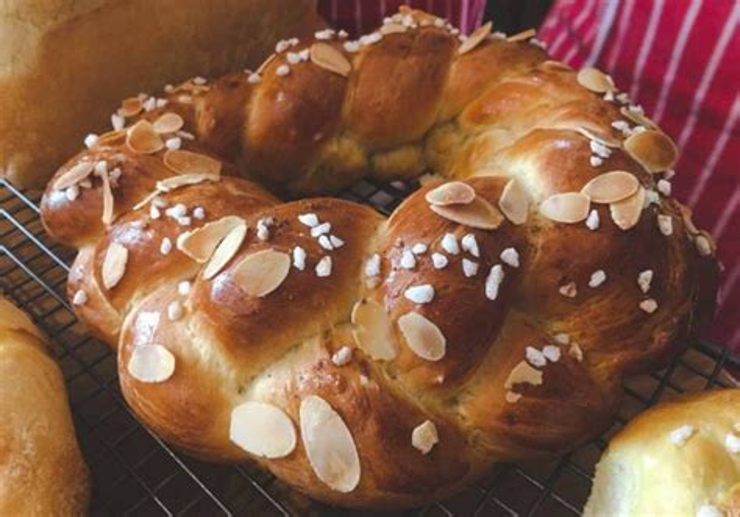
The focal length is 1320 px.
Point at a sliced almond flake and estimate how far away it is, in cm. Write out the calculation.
Position in the image: (328, 445)
Edges: (308, 397), (348, 491)
Size in pixels = sqrt((348 - 308)^2 + (491 - 397)^2) = 102 px
Physical size ≈ 2.6 cm
Depth = focal length * physical size / size in pixels = 1320 * 2.6 / 102 = 33.6 cm
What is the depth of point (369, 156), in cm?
44.6
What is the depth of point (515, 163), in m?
0.384
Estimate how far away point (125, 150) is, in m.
0.404
